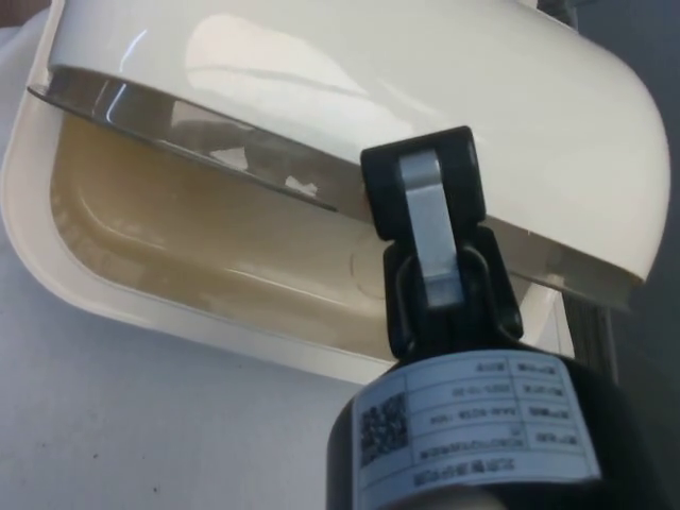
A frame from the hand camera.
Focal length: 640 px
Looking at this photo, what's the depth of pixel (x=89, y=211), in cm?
Pixel (x=89, y=211) sits about 47 cm away.
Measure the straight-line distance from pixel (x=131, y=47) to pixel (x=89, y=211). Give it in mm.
Roughly 263 mm.
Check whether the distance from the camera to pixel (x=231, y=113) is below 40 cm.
yes
